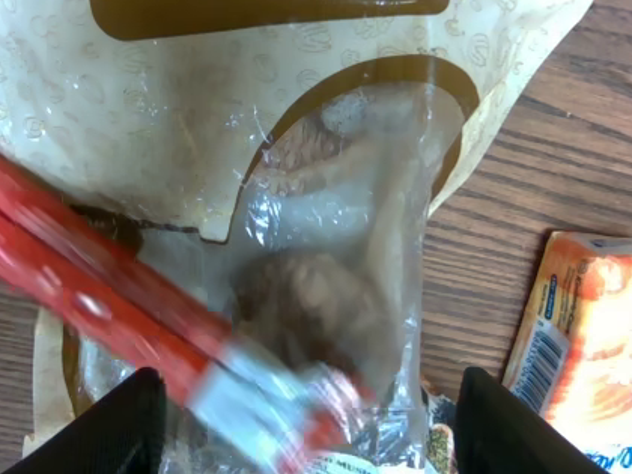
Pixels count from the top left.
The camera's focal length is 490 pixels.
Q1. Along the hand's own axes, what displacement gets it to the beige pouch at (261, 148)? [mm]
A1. 9 millimetres to the left, 40 millimetres up, 33 millimetres forward

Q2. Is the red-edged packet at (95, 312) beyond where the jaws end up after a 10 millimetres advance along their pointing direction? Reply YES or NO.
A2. YES

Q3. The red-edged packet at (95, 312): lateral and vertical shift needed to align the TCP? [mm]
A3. 48 millimetres to the left, 3 millimetres up

